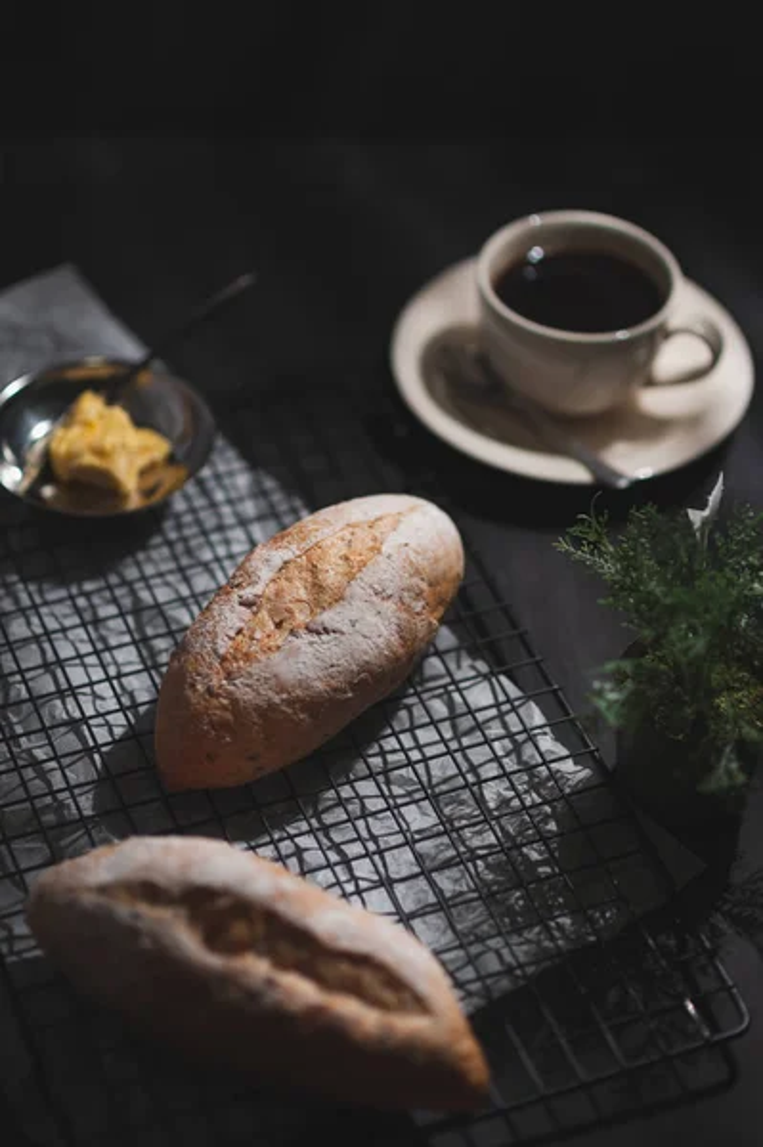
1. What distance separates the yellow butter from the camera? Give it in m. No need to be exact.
Approx. 0.84 m
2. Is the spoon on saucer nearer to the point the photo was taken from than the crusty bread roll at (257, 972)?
Nope
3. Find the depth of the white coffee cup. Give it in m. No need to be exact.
Approx. 0.86 m
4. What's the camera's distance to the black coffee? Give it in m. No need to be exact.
Approx. 0.89 m
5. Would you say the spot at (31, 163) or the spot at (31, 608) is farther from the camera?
The spot at (31, 163)
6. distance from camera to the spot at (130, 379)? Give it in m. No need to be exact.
Approx. 0.89 m
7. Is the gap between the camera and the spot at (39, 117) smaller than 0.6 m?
Nope
